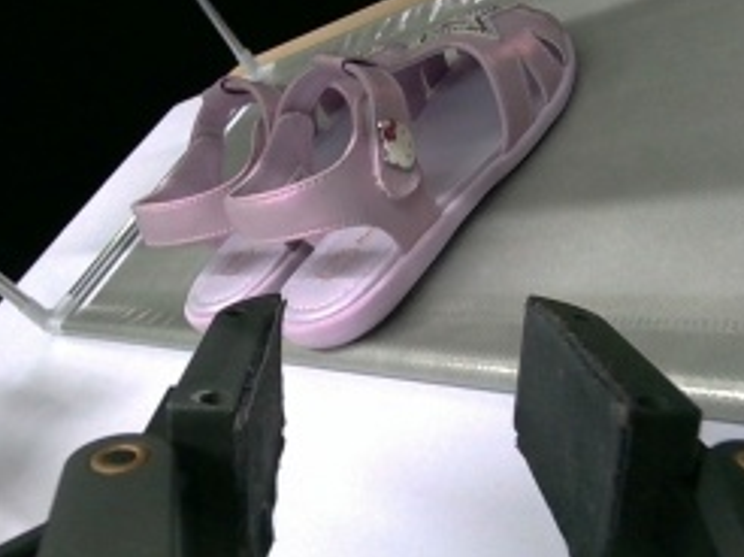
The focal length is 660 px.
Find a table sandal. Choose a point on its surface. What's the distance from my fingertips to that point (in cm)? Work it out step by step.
Where the fingertips would meet: pixel (390, 334), depth ≈ 11.2 cm
Table sandal: pixel (458, 101), depth ≈ 28.2 cm
Ahead = object depth - fingertip depth = 28.2 - 11.2 = 17.0 cm
Right of the fingertips ≈ 4.3 cm
Down from the fingertips ≈ -9.0 cm
Distance = sqrt(ahead^2 + right^2 + down^2) = sqrt(17.0^2 + 4.3^2 + (-9.0)^2) = 19.7 cm
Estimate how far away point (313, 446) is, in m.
0.214
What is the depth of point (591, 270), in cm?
18.9
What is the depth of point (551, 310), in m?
0.093
